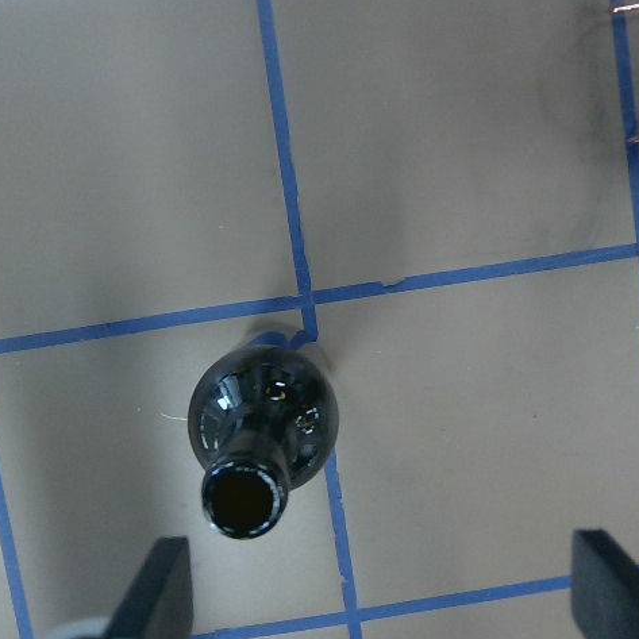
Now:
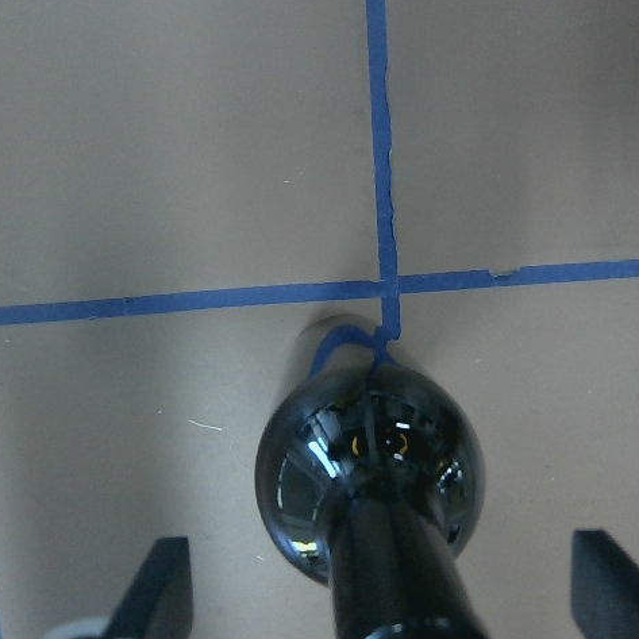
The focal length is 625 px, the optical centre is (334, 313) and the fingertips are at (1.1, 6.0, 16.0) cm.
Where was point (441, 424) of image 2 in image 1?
[307, 385]
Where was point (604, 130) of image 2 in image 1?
[457, 170]
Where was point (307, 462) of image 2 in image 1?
[215, 411]
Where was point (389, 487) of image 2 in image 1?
[264, 418]
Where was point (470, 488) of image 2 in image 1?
[325, 425]
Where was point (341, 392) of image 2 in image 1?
[241, 364]
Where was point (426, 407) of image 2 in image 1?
[299, 375]
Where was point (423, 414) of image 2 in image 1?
[296, 378]
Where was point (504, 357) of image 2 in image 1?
[399, 348]
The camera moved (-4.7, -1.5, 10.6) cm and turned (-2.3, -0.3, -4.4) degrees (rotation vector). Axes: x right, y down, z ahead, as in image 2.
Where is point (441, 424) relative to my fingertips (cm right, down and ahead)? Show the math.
Same point in image 1: (307, 385)
Lens distortion: small
With the camera's turn undone = (307, 385) rotated by (2.3, 0.3, 4.4) degrees = (306, 358)
Parallax in x = 306 - 441 = -135 px
Pixels from centre = 306 - 334 = -28 px
Depth = (focal length * move right - pixels from centre * move ahead) / parallax = (625 * (-4.7) - (-28) * 10.6) / (-135) = (-2937.5 - (-296.8)) / (-135) = -2640.7 / (-135) = 19.6 cm
Right of the camera = (x - centre x) * depth / focal length = (441 - 334) * 19.6 / 625 = 3.4 cm
Down from the camera = (y - centre y) * depth / focal length = (424 - 313) * 19.6 / 625 = 3.5 cm
From the fingertips = (right, down, depth) - fingertips = (3.4, 3.5, 19.6) - (1.1, 6.0, 16.0) = (2.3, -2.5, 3.6) cm
If I closed now, would that point be between the fingertips? no
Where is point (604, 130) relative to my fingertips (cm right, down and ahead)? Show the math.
Same point in image 1: (457, 170)
Lens distortion: small
With the camera's turn undone = (457, 170) rotated by (2.3, 0.3, 4.4) degrees = (473, 153)
Parallax in x = 473 - 604 = -131 px
Pixels from centre = 473 - 334 = 139 px
Depth = (focal length * move right - pixels from centre * move ahead) / parallax = (625 * (-4.7) - 139 * 10.6) / (-131) = (-2937.5 - 1473.4) / (-131) = -4410.9 / (-131) = 33.7 cm
Right of the camera = (x - centre x) * depth / focal length = (604 - 334) * 33.7 / 625 = 14.6 cm
Down from the camera = (y - centre y) * depth / focal length = (130 - 313) * 33.7 / 625 = -9.9 cm
From the fingertips = (right, down, depth) - fingertips = (14.6, -9.9, 33.7) - (1.1, 6.0, 16.0) = (13.5, -15.9, 17.7) cm
If I closed now, would that point be between the fingertips? no
